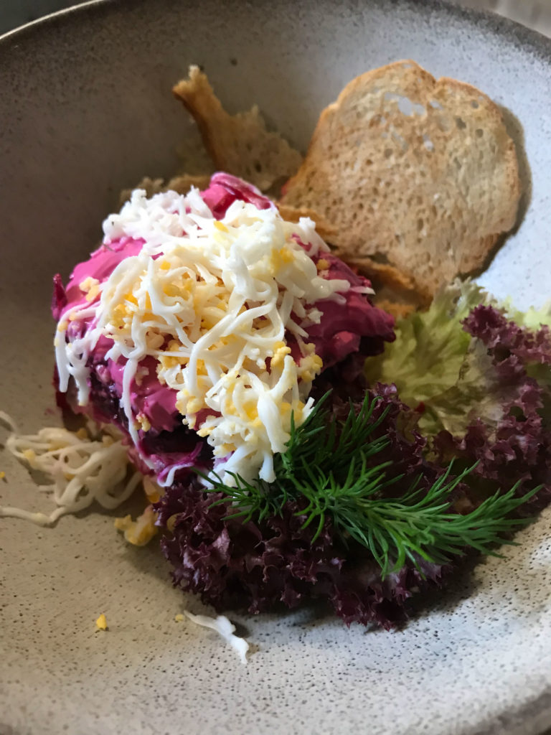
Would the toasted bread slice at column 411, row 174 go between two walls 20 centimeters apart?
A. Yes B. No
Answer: A.
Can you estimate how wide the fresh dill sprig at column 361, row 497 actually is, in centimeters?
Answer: 3.2 centimeters
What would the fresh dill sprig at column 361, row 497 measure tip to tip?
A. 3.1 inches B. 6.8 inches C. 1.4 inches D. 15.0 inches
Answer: A.
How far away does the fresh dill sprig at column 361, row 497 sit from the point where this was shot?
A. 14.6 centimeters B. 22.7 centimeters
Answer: B.
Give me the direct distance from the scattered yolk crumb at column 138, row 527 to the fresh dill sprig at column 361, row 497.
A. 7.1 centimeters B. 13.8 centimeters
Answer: A.
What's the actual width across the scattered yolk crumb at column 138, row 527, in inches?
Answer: 0.4 inches
